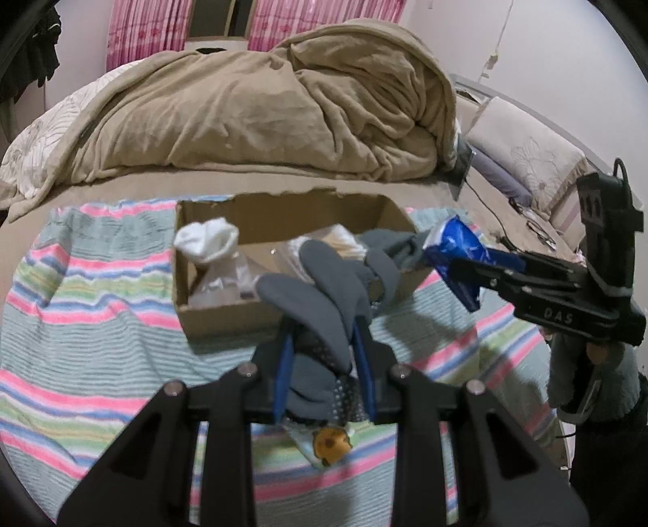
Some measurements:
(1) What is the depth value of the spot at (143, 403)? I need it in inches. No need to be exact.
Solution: about 5 in
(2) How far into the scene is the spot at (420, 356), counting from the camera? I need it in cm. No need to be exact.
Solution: about 25 cm
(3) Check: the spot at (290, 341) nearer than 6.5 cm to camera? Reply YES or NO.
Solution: NO
